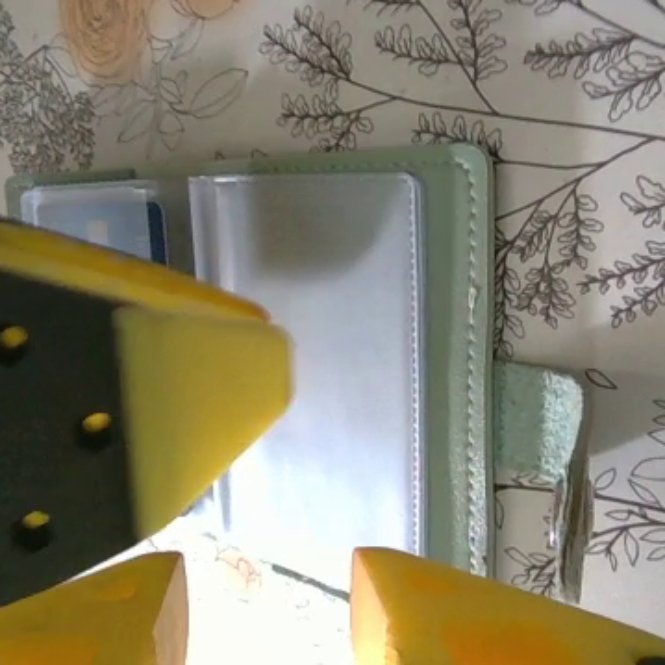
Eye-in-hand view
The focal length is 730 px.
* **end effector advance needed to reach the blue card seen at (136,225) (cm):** 11
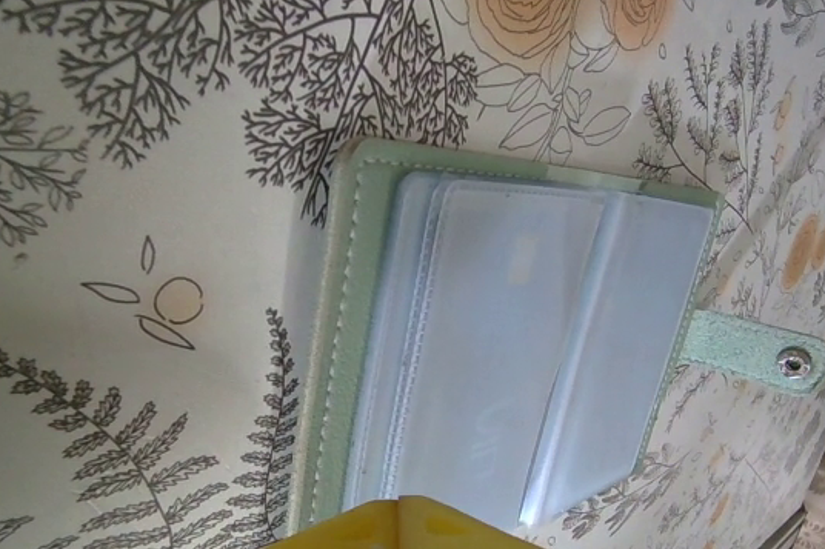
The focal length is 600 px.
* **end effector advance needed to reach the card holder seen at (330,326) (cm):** 2
